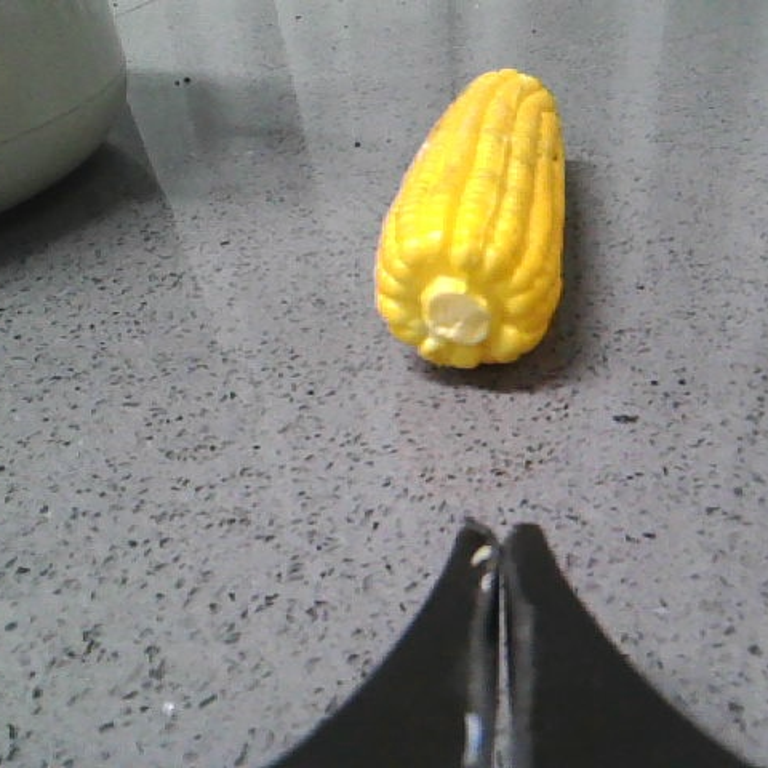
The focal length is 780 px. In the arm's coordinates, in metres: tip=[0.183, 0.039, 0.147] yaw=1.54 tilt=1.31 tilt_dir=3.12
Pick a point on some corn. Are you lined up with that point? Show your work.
Corn: pixel (468, 271)
Where the gripper would land if lowered straight down: (512, 727)
Offset right in the image ~ -0.006 m
Offset up in the image ~ 0.094 m
Image right, in the arm's axes = (cos(yaw), sin(yaw)) = (cos(1.54), sin(1.54)) = (0.031, 1.000)
Image up, in the arm's axes = (-sin(yaw), cos(yaw)) = (-1.000, 0.031)
Move = offset right * image right + offset up * image up = -0.006 * (0.031, 1.000) + 0.094 * (-1.000, 0.031) = (-0.094, -0.003) m
New position = tip + move = (0.183, 0.039) + (-0.094, -0.003) = (0.089, 0.036) m
Distance to move = sqrt((-0.094)**2 + (-0.003)**2) = 0.094 m
Lined up (within 0.02 m)? 0.094 >= 0.02, so no
